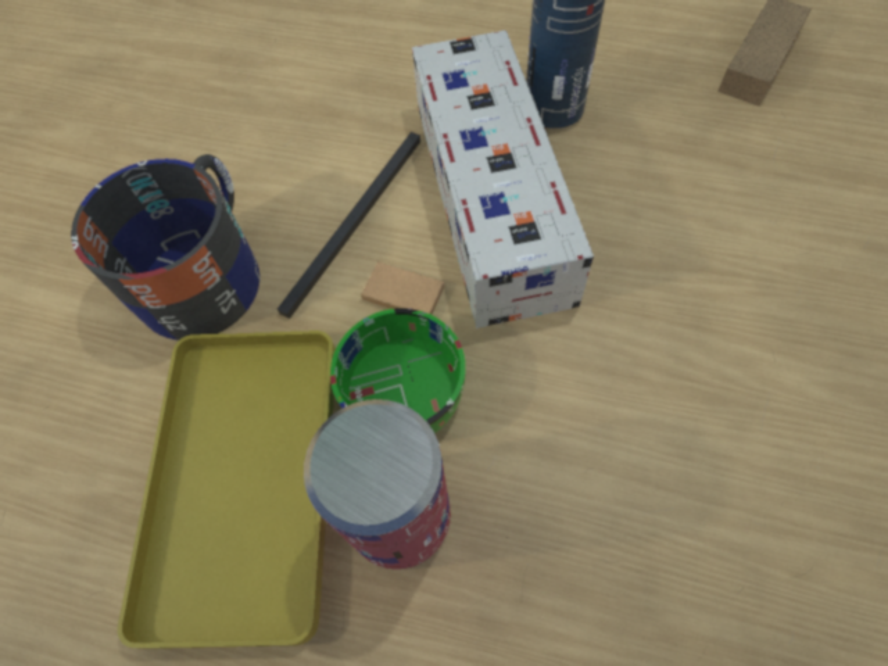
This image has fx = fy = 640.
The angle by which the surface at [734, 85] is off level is 90°.
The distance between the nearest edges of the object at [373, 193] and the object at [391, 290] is 3.6 cm.
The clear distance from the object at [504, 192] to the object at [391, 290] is 1.5 cm.
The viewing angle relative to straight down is 28°.
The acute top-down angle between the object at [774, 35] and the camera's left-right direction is 58°.
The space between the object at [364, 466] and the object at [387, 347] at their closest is 1.0 cm.
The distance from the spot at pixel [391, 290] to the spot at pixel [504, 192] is 11.0 cm.
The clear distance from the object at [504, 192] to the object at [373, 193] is 0.5 cm.
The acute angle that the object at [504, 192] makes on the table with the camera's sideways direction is 78°.
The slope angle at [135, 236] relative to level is 89°.
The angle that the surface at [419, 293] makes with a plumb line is 90°.
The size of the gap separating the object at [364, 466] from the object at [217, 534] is 1.4 cm.
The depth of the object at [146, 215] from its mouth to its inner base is 8.5 cm.
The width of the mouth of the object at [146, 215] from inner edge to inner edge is 9.2 cm.
